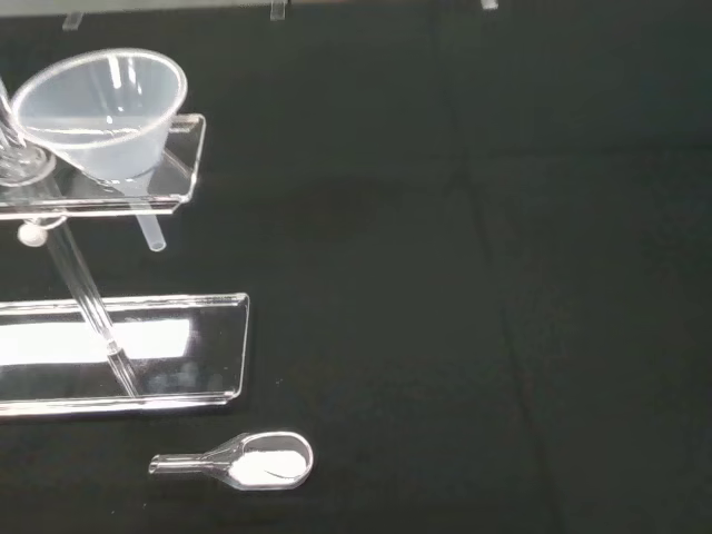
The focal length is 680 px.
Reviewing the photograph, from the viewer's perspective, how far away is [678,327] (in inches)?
20.86

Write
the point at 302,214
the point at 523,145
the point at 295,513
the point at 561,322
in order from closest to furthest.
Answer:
the point at 295,513, the point at 561,322, the point at 302,214, the point at 523,145

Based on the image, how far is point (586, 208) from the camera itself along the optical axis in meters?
0.62

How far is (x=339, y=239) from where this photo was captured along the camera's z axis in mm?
597

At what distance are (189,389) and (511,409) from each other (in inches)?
9.09

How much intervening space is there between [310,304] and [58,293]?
20.7 cm

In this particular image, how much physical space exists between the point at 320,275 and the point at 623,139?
348 mm

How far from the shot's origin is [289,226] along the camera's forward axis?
610 millimetres

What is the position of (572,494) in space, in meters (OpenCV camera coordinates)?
(0.137, 0.146, 0.440)

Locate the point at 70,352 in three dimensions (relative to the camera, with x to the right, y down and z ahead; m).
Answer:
(-0.219, 0.064, 0.519)

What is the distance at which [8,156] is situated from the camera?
0.38m

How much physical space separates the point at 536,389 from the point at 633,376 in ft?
0.24

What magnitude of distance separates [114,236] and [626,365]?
17.18 inches

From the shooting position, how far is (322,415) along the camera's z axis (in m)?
0.48

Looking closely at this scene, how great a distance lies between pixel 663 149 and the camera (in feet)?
2.22

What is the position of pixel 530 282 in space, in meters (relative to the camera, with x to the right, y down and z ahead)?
(0.141, 0.012, 0.563)

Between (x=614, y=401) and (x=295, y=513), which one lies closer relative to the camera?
(x=295, y=513)

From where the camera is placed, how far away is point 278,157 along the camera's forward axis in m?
0.68

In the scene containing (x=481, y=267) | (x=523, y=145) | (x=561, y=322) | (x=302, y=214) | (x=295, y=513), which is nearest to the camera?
(x=295, y=513)

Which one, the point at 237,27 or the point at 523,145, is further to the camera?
the point at 237,27

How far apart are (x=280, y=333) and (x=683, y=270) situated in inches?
13.22

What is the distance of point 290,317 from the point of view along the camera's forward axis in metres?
0.54
